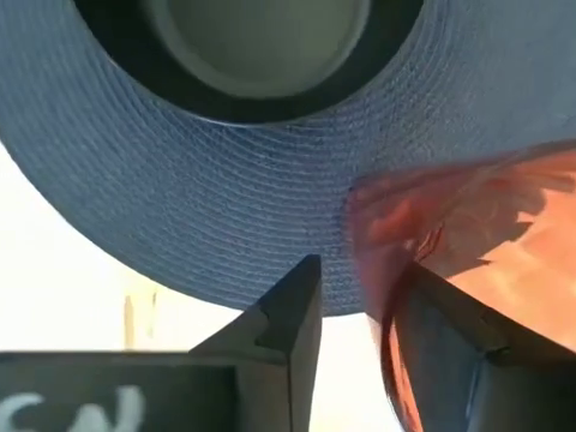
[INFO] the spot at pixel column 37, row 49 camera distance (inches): 9.4
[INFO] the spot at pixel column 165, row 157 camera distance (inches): 9.7
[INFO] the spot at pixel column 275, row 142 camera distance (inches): 9.7
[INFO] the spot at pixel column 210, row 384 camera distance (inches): 1.3
